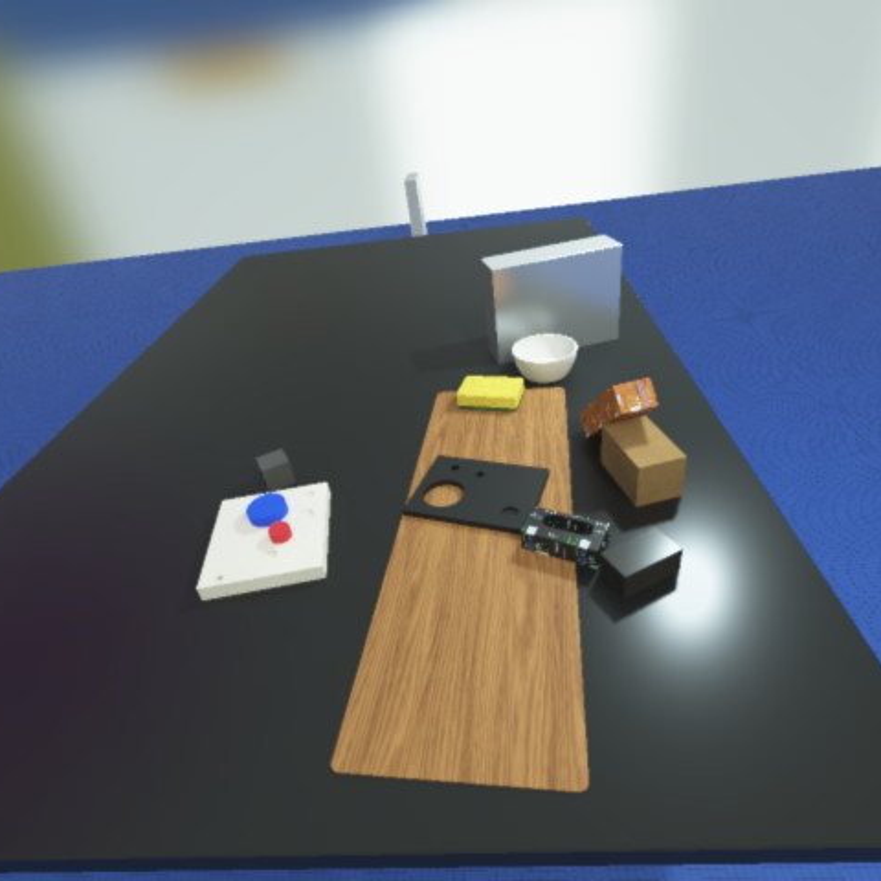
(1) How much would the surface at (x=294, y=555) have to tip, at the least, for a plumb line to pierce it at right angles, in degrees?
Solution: 0
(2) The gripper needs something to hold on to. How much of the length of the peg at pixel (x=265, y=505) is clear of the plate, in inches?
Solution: 0.6
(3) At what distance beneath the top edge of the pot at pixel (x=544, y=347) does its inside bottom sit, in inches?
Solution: 1.5
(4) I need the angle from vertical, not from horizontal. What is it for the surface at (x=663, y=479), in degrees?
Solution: 0
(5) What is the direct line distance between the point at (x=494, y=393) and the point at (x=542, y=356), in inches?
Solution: 7.1
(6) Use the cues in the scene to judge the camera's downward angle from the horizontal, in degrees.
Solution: 33
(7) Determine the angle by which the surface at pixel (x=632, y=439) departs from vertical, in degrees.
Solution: 90
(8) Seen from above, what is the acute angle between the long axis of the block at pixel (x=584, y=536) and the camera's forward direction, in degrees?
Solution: 57
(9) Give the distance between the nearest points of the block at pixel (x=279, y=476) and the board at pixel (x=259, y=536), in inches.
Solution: 1.0
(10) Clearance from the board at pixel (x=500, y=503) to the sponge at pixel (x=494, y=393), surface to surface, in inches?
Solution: 5.4
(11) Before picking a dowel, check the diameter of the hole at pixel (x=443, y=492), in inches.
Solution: 2.1
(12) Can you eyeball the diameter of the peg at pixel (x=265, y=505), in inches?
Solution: 2.0
